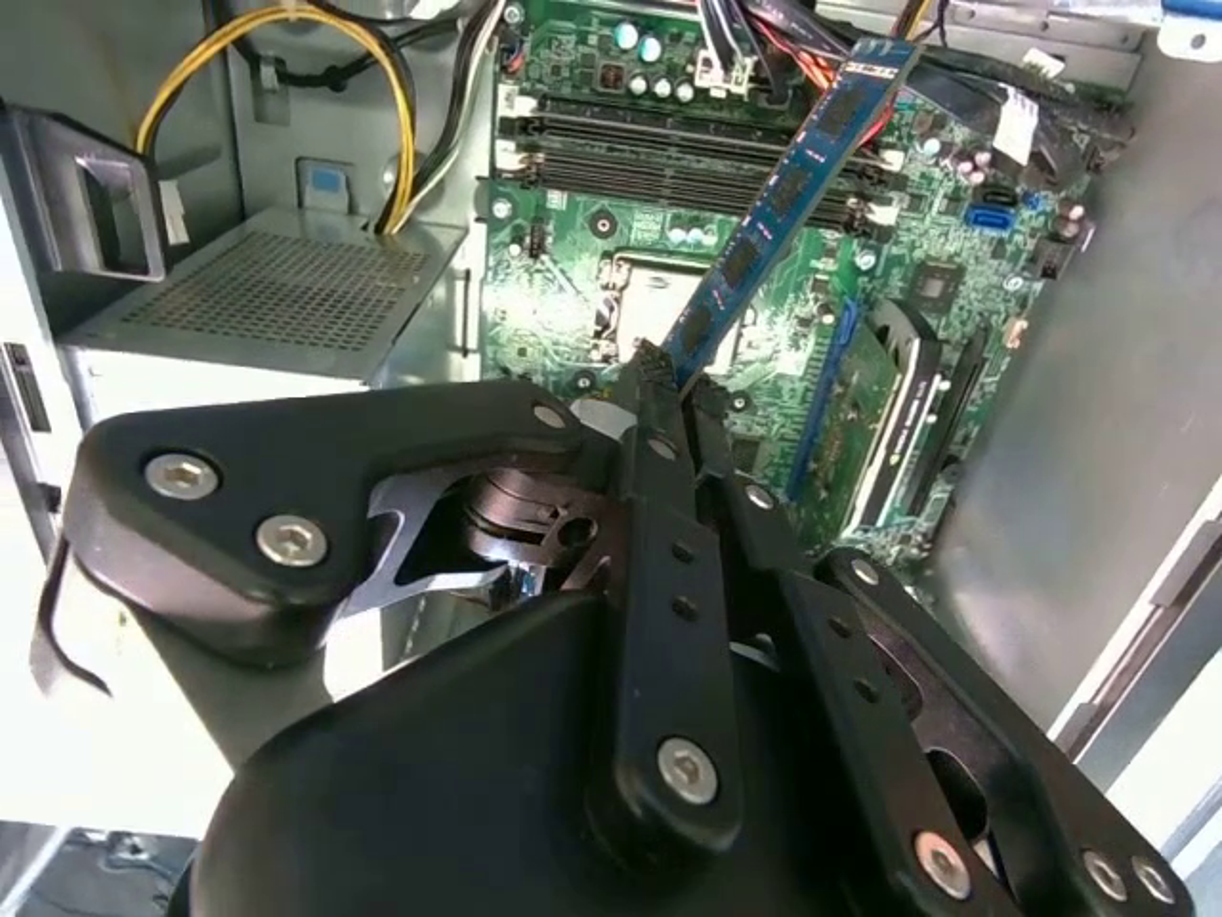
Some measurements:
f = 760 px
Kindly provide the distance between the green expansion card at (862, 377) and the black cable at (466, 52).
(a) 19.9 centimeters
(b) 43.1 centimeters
a
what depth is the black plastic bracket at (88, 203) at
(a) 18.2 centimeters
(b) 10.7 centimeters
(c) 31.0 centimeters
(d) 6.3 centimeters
a
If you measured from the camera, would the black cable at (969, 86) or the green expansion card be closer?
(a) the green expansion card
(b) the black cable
b
